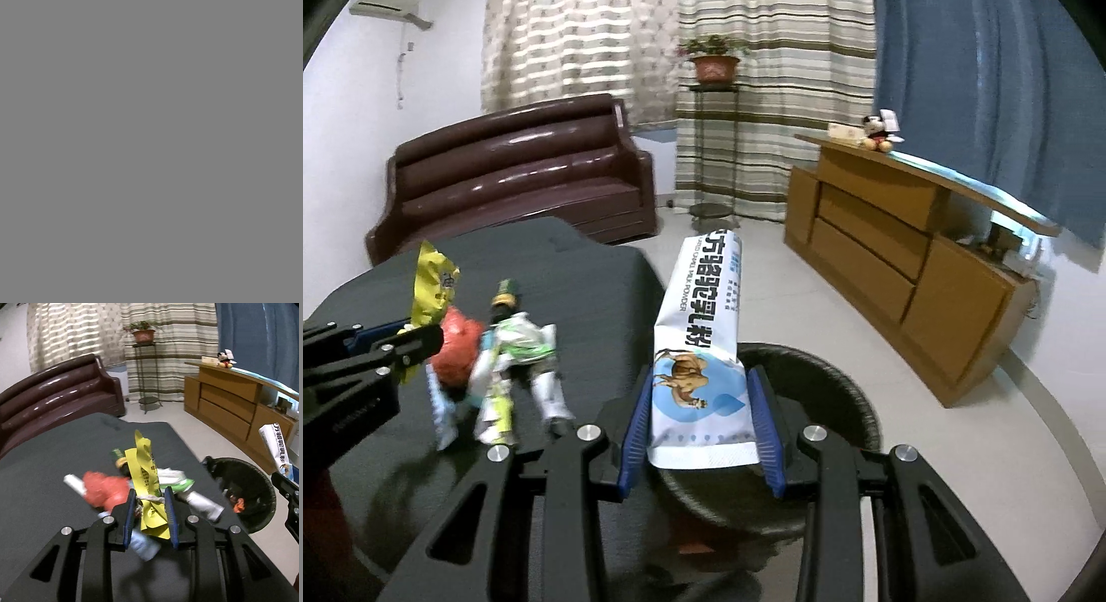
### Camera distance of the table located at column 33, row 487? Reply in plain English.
The depth of the table located at column 33, row 487 is 0.22m.

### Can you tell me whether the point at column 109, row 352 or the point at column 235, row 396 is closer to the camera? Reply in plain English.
The point at column 109, row 352 and the point at column 235, row 396 differ in depth, and the closer of them is the point at column 235, row 396.

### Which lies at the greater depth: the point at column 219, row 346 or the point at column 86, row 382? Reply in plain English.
Between the point at column 86, row 382 and the point at column 219, row 346, the one that lies farther from the camera is the point at column 86, row 382.

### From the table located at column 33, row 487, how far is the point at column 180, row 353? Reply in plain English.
The distance from the table located at column 33, row 487 to the point at column 180, row 353 is 1.96m.

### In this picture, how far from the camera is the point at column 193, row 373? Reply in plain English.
The point at column 193, row 373 is at a depth of 1.59m.

